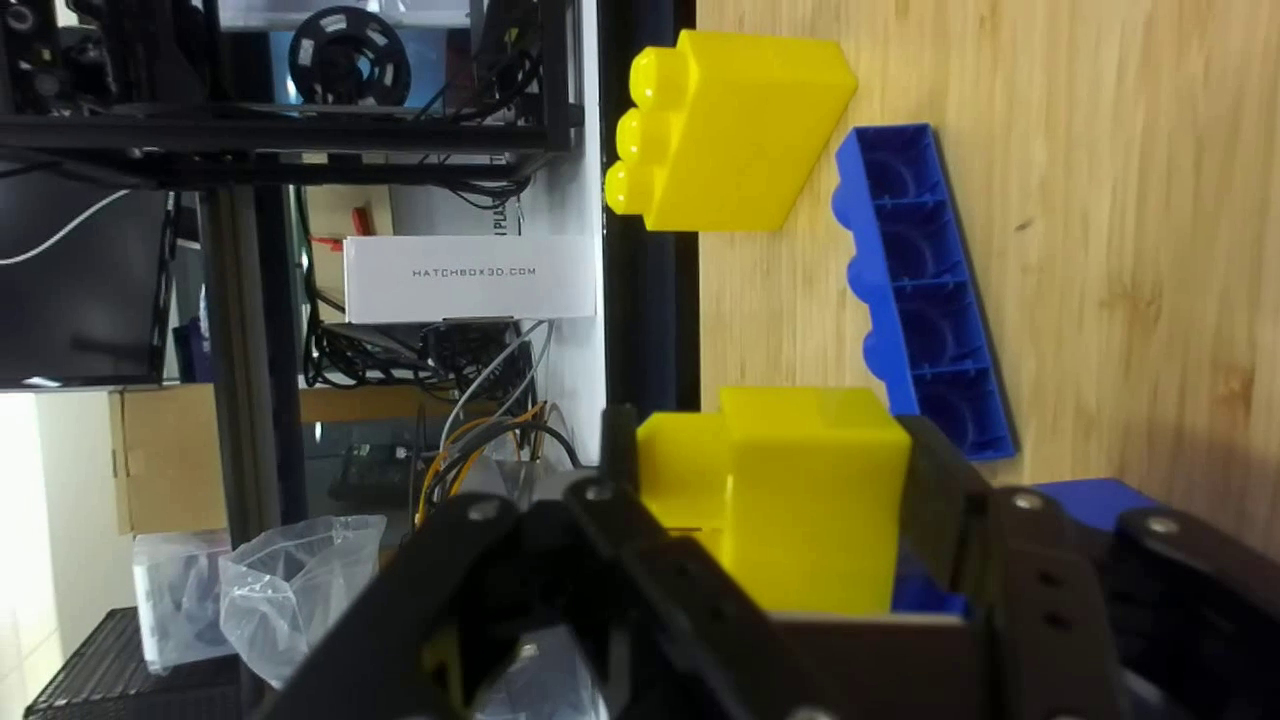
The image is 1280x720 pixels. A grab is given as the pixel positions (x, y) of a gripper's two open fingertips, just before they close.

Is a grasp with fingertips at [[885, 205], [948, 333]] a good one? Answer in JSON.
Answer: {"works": false, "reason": "finger_hits_object"}

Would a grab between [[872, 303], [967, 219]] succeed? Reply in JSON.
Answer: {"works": true}

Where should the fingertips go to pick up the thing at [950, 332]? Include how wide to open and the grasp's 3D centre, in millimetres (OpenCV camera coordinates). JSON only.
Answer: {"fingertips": [[861, 306], [982, 200]], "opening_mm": 83, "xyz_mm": [109, -41, 293]}

